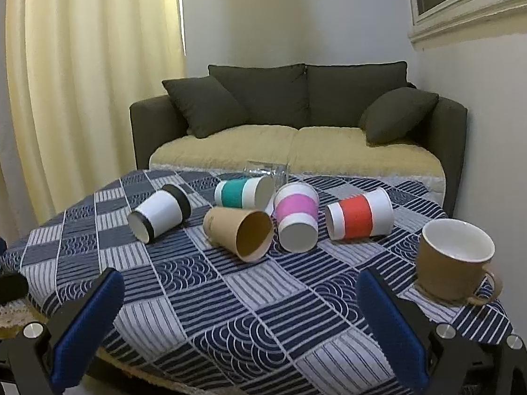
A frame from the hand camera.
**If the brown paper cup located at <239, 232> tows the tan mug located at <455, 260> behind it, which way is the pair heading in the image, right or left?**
Left

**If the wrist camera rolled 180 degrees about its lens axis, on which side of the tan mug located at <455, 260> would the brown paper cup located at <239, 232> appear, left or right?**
Right

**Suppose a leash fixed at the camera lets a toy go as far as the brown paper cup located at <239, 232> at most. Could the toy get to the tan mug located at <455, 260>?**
Yes

